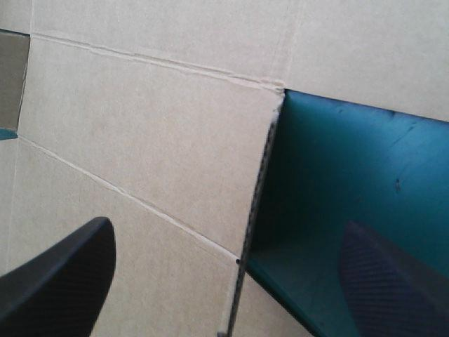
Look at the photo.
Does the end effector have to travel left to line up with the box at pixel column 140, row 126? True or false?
true

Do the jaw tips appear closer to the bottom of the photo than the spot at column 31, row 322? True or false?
false

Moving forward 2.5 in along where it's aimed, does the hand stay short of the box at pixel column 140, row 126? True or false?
true

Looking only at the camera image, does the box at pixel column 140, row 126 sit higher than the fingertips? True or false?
true

